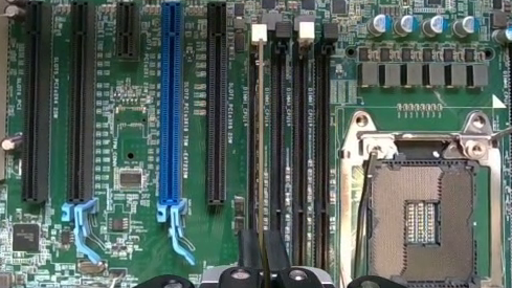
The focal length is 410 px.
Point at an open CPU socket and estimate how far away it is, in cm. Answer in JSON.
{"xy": [424, 220], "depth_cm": 19.1}
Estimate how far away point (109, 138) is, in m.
0.191
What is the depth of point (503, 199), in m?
0.193
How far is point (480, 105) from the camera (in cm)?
19.5
